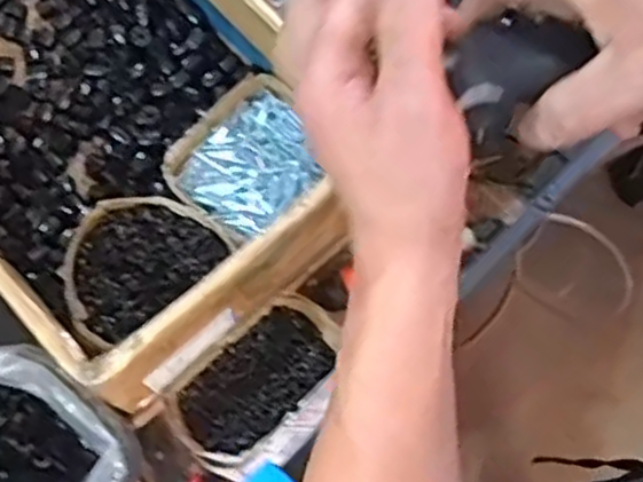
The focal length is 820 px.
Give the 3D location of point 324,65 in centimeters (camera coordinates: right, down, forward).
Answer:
(0.1, -7.8, 36.8)

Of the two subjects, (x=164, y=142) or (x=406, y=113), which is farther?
(x=164, y=142)

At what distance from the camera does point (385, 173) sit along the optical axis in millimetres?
347

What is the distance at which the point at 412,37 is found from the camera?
0.342 meters

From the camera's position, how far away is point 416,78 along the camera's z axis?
33.5 centimetres

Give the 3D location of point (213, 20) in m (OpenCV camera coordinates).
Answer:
(-0.116, -0.237, 0.882)

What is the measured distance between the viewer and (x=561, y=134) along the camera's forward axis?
385 millimetres

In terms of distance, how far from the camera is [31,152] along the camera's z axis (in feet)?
2.867

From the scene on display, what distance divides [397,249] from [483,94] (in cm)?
7.7

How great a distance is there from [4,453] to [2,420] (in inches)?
1.15

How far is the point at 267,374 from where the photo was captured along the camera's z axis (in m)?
0.813

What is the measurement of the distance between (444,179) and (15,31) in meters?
0.723

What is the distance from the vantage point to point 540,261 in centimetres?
130.9

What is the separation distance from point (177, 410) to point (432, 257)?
0.496 meters

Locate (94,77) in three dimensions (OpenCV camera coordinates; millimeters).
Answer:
(-248, -179, 897)

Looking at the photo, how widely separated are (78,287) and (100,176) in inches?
5.57

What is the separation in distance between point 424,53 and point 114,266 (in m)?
0.515

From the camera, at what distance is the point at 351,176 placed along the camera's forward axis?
1.206 ft

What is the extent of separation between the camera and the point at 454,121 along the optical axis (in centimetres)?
34.9
